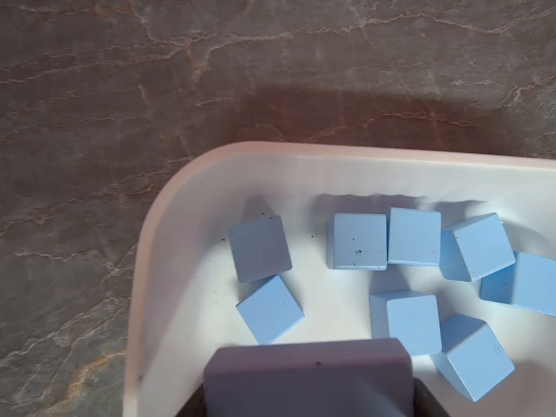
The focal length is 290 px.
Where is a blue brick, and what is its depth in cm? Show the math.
Pixel: (526, 285)
Opposite edges: (518, 307), (530, 254)
Span in the image = √((530 - 518)² + (307 - 254)²) = 54 px
True span ≈ 2.9 cm
Depth = focal length × true span / span in the image = 290 × 2.9 / 54 = 15.6 cm
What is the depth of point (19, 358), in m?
0.17
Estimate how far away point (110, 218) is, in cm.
18.3
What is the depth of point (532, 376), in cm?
18.8
